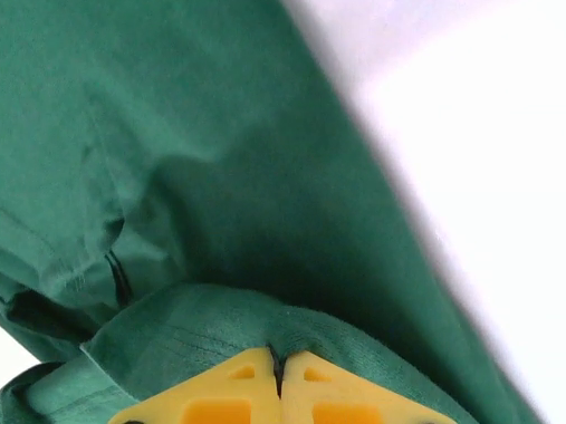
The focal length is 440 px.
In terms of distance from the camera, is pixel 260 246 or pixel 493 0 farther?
pixel 260 246

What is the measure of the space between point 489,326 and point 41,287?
19.7 centimetres

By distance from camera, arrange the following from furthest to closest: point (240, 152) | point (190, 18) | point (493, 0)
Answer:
point (240, 152) > point (190, 18) > point (493, 0)

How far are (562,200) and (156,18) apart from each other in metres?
0.112

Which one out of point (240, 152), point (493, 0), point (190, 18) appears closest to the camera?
point (493, 0)

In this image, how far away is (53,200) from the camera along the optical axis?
17.7 centimetres

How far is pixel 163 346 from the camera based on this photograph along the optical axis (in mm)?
137

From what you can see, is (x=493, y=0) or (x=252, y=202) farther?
(x=252, y=202)

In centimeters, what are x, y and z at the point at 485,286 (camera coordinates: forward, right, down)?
(13.2, 6.1, 2.2)

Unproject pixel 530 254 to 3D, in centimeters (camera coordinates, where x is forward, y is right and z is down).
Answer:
(12.0, 6.7, 1.2)

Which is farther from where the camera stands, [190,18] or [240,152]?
[240,152]

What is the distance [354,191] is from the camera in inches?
4.92

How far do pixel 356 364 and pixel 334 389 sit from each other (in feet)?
0.145

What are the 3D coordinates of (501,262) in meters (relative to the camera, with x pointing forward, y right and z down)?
(0.125, 0.062, 0.014)

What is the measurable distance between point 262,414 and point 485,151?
80 mm

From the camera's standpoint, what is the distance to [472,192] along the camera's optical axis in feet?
0.375

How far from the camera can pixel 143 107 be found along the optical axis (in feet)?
0.430

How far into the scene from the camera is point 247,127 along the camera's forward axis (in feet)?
0.413

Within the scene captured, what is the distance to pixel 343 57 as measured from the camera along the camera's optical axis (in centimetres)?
10.4

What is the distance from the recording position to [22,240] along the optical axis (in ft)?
0.663

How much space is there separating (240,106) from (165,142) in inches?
1.20

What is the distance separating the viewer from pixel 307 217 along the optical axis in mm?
137

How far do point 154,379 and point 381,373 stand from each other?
68 millimetres
